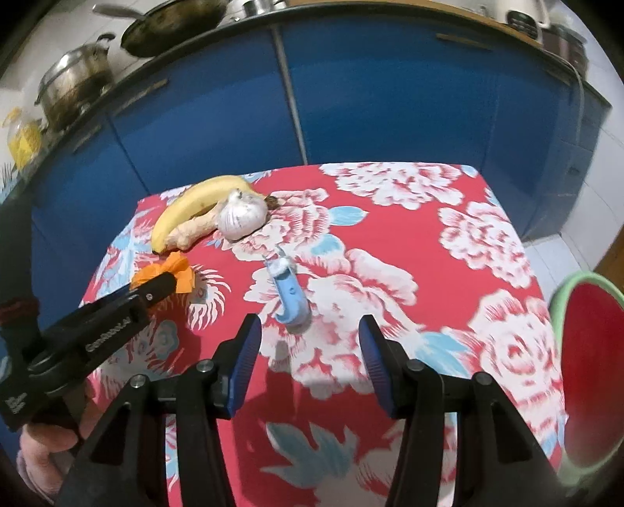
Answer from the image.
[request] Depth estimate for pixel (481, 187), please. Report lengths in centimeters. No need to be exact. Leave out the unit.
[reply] 23
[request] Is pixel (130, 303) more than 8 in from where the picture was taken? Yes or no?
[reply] no
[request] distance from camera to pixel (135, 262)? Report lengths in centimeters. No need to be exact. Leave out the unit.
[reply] 25
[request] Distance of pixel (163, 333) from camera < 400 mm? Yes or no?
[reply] yes
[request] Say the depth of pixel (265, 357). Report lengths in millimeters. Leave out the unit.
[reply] 154
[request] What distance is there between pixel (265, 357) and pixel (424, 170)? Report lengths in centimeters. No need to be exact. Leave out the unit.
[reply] 28
